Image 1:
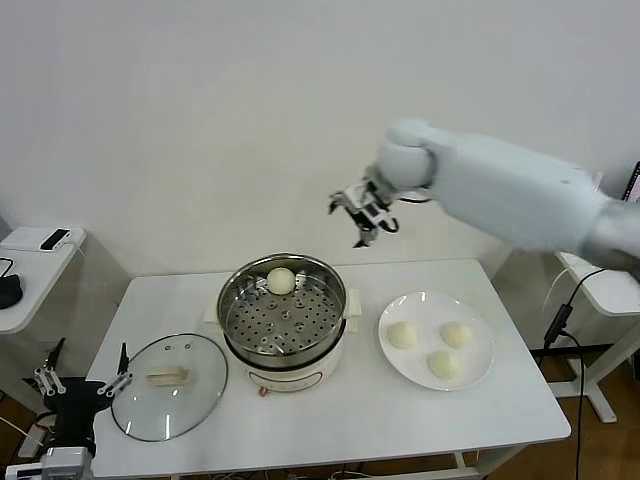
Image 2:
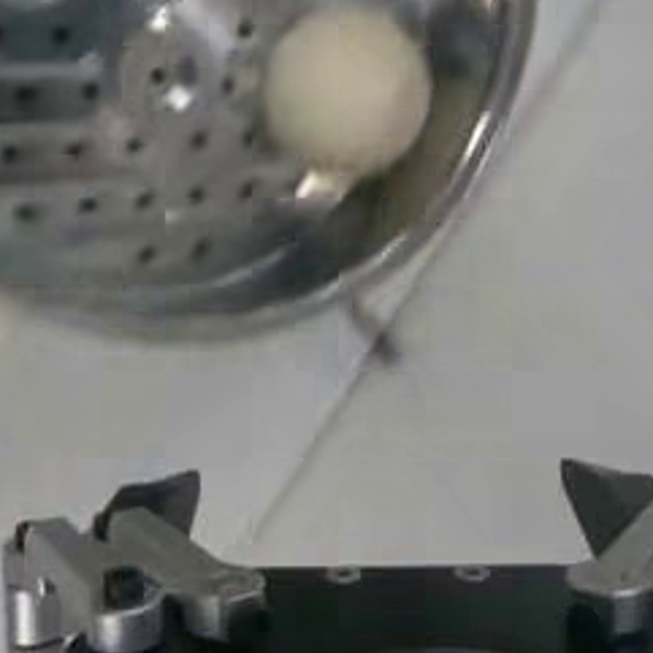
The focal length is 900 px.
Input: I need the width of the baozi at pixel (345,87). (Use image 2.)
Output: Maybe 69 millimeters.
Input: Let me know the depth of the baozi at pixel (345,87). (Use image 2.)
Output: 368 millimeters from the camera.
